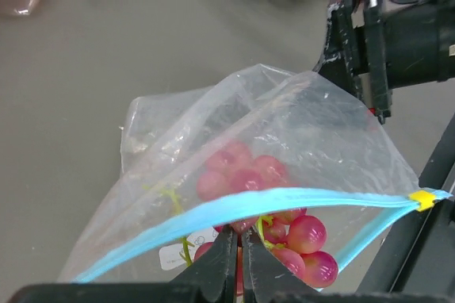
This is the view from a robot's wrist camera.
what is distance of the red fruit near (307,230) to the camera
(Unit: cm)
14.5 centimeters, roughly.

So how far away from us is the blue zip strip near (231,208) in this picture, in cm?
13.0 centimeters or so.

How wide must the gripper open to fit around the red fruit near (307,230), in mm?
Something like 18 millimeters.

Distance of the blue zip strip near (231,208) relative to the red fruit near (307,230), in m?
Roughly 0.040 meters.

